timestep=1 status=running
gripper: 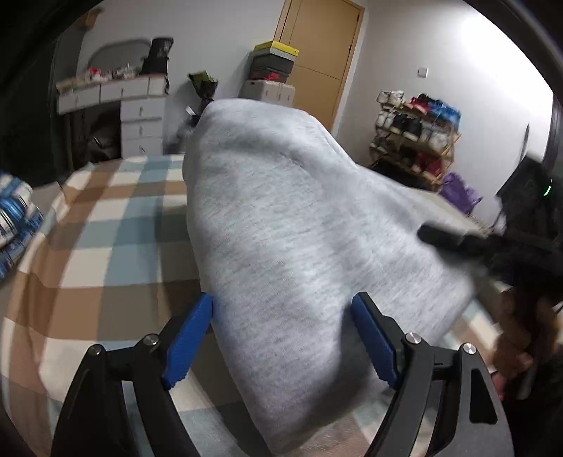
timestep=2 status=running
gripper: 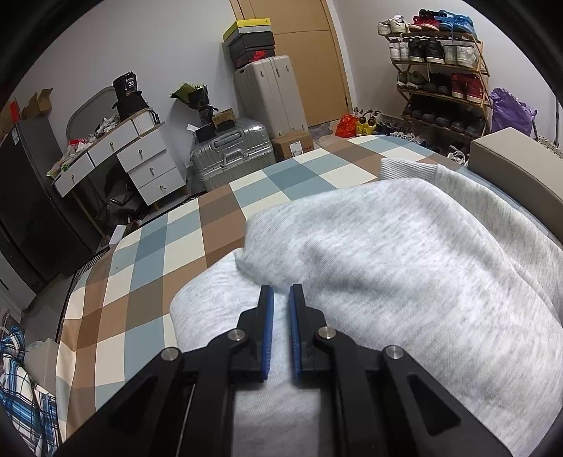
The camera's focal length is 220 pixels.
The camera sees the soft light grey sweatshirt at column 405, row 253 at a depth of 9.8 centimeters.
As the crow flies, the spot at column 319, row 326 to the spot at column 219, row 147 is 121.9 centimeters.
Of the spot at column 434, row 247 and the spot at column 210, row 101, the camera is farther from the spot at column 210, row 101.
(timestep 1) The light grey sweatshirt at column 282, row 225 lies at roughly 12.9 centimeters from the camera.
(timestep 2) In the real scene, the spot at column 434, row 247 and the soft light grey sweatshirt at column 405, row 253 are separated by 2.1 centimeters, point to point.
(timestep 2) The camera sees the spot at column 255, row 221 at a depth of 13.2 centimeters.
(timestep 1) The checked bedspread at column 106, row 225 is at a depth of 22.1 centimeters.
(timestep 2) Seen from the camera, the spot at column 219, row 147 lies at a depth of 110.2 centimeters.
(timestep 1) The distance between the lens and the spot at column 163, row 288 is 18.2 centimeters.
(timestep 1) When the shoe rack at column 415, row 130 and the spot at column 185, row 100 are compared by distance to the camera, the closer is the shoe rack at column 415, row 130.
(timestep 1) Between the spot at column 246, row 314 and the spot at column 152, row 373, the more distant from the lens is the spot at column 246, row 314.
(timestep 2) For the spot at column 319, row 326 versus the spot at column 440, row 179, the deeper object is the spot at column 440, row 179.
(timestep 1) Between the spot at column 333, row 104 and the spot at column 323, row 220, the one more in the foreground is the spot at column 323, row 220.
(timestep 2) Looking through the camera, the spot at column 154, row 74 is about 110.9 centimeters away.
